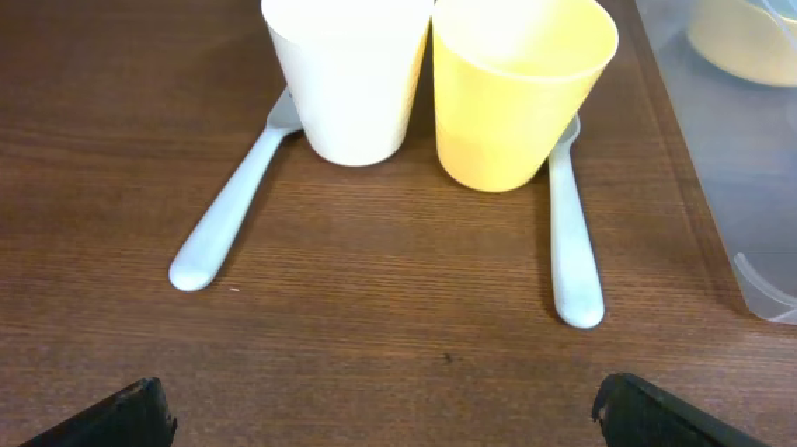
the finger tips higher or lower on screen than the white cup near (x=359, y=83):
Lower
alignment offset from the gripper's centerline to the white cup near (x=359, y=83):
Left 1.3 centimeters, up 4.6 centimeters
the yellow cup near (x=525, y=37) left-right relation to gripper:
Right
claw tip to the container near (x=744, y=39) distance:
31.3 centimeters
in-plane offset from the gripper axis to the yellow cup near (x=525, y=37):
Right 6.6 centimeters, up 6.4 centimeters
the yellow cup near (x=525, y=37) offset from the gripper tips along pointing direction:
17.4 centimeters
